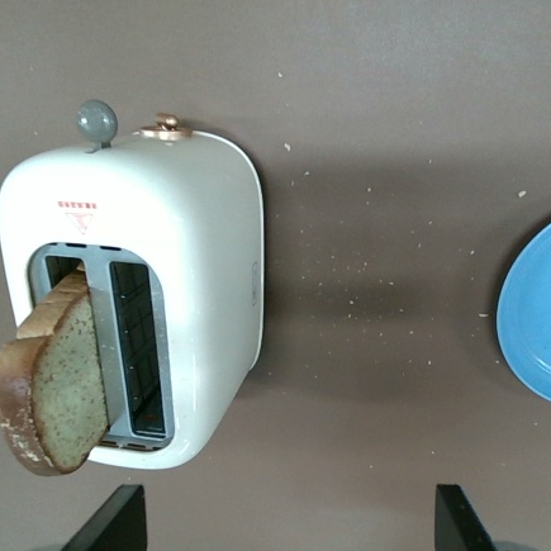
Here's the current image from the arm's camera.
Suppose a grasp at the current spot misses the bread slice at 47,392. Seen from the camera, which side of the bread slice at 47,392 did the empty grasp land on, right or left?
Answer:
right
With col = int(2 * x / width), which index would the bread slice at 47,392 get, column 1 or column 0?
Answer:
column 0
Compared with the bread slice at 47,392, does the toaster at 155,209 have more room between it and the photo's top edge?
Answer:
no
If one sentence says the toaster at 155,209 is not left of centre and another says the toaster at 155,209 is not right of centre, which sentence is wrong, the second or the first?
Answer:
the first
